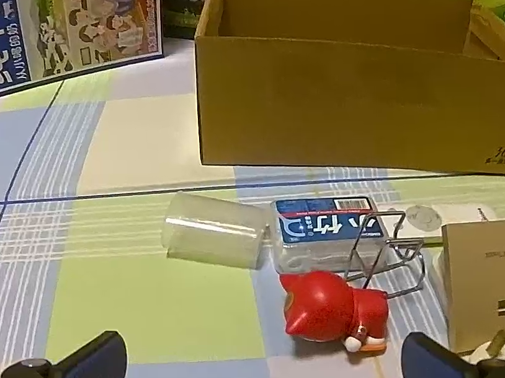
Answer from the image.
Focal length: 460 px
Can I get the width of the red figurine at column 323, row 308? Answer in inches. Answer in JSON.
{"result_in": 1.6}
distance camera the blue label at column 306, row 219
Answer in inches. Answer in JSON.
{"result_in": 13.2}
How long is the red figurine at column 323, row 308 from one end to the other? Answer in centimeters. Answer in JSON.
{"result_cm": 6.6}
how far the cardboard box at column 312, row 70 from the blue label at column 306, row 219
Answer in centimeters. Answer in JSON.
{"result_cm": 12.2}
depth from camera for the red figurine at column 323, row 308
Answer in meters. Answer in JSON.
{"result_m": 0.268}
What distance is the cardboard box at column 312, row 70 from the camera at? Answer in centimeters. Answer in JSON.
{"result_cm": 35.6}
